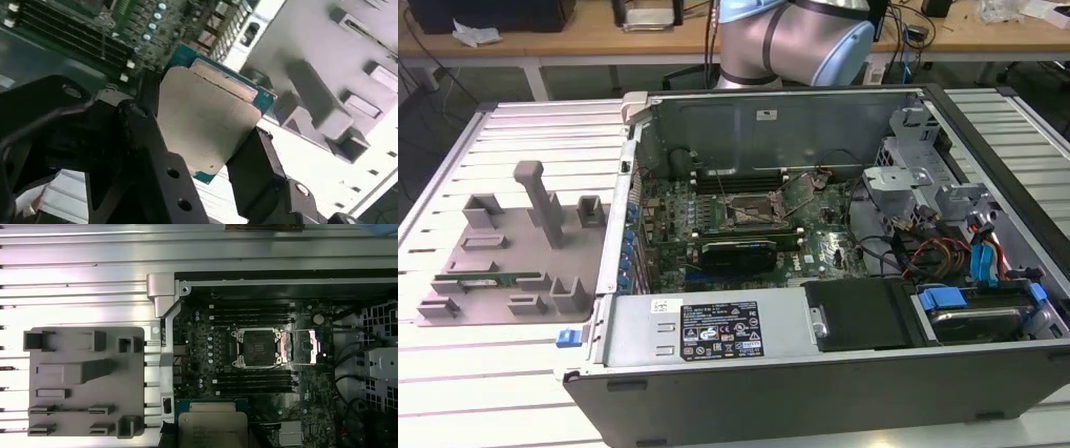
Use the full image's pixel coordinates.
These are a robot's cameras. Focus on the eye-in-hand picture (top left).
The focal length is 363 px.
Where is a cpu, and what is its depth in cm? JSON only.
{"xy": [207, 112], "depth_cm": 14.8}
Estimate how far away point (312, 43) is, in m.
0.454
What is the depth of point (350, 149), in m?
0.511
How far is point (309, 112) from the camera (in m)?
0.391
